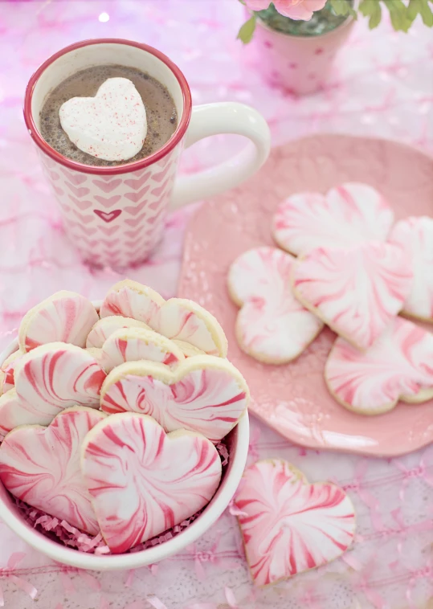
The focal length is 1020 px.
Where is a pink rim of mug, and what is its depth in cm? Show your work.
Location: (116, 168)
Opposite edges: (24, 116), (191, 108)
Apparent size = √((191 − 24)² + (116 − 108)²) = 167 px
Physical size ≈ 9.5 cm
Depth = focal length × physical size / apparent size = 1020 × 9.5 / 167 = 58.0 cm
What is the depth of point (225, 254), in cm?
70.1
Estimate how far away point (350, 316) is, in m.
0.655
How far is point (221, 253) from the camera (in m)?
0.700
